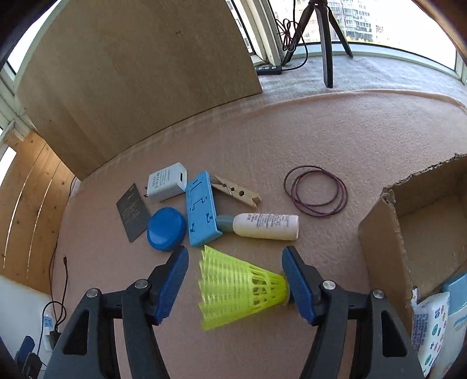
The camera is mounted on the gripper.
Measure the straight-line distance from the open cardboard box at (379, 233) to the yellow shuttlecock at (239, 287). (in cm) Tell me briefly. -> 9.4 cm
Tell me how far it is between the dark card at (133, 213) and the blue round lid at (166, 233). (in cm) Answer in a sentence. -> They're about 9.1 cm apart.
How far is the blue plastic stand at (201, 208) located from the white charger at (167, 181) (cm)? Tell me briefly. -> Looks like 5.9 cm.
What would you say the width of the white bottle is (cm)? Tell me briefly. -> Probably around 2.1 cm.
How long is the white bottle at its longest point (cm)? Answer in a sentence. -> I make the white bottle about 7.1 cm.
